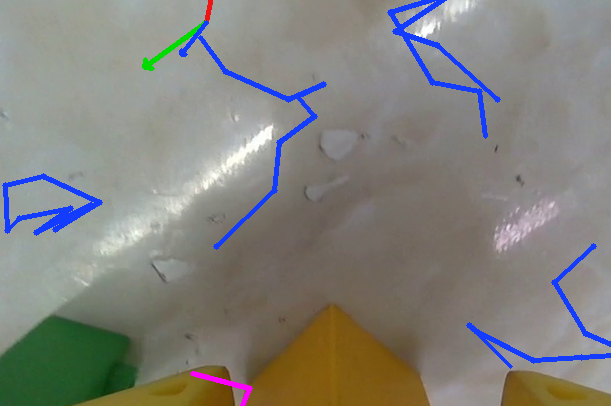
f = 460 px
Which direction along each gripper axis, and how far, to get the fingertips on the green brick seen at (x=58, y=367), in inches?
You'd move 2.5 inches to the left, 0.2 inches up and 0.1 inches forward.
